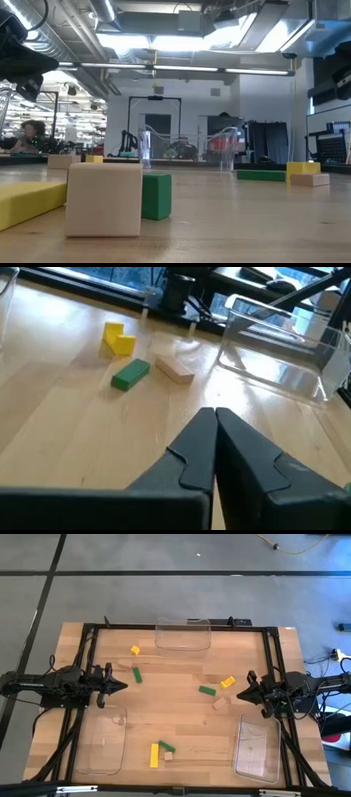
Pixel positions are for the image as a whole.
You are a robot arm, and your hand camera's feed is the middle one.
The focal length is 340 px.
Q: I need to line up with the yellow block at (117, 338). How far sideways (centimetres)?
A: left by 11.5
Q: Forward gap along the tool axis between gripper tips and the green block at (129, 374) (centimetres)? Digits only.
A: 33.9
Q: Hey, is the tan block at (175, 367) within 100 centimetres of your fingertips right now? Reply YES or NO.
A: YES
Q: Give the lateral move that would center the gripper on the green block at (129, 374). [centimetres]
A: left by 8.6
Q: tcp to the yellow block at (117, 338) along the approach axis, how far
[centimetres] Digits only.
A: 42.0
